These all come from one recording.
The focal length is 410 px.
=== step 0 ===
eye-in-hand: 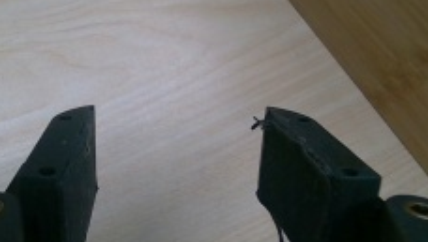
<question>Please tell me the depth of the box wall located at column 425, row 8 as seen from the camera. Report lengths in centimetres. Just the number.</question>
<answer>14.7</answer>
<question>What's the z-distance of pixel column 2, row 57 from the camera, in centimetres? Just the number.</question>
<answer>14.4</answer>
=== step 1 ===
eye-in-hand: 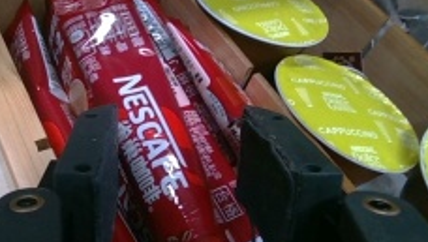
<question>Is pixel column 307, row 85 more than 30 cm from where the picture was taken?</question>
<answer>No.</answer>
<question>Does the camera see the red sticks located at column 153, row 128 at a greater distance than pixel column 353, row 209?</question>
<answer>Yes.</answer>
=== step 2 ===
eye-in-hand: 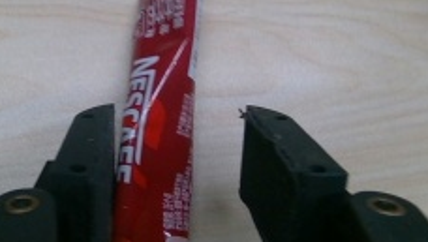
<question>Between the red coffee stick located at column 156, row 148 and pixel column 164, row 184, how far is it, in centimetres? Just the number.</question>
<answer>0.8</answer>
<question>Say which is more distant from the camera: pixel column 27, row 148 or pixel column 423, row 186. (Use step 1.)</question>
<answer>pixel column 423, row 186</answer>
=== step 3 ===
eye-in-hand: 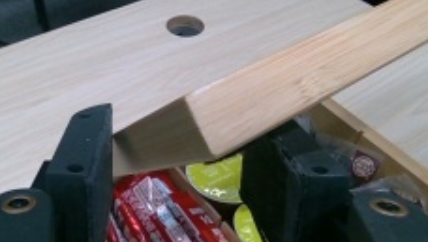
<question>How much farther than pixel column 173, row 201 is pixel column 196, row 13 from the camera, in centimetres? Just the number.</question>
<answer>29.6</answer>
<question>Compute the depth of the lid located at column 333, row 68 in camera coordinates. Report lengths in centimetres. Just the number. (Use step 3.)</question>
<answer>8.4</answer>
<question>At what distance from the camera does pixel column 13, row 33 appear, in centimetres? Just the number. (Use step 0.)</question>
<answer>15.0</answer>
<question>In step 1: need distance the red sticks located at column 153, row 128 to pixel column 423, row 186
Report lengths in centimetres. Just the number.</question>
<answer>8.2</answer>
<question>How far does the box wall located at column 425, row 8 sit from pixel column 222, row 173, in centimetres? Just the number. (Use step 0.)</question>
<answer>8.7</answer>
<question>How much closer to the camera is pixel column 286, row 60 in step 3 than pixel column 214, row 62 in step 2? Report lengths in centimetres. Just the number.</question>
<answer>5.6</answer>
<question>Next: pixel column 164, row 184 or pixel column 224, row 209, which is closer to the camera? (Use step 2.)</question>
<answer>pixel column 164, row 184</answer>
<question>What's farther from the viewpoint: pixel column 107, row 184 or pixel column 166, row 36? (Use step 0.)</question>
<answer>pixel column 166, row 36</answer>
